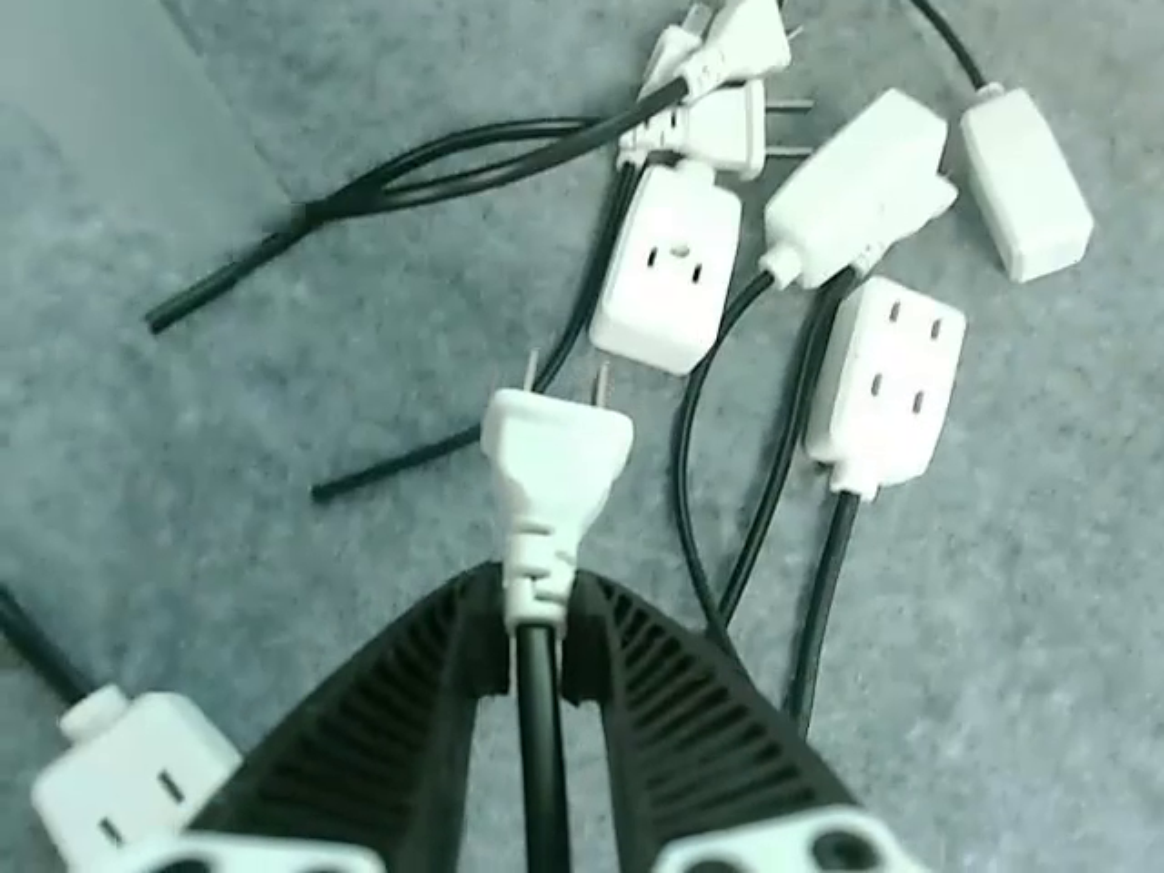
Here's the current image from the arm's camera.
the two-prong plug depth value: 135 millimeters
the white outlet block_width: 30 millimeters
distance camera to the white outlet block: 203 millimeters
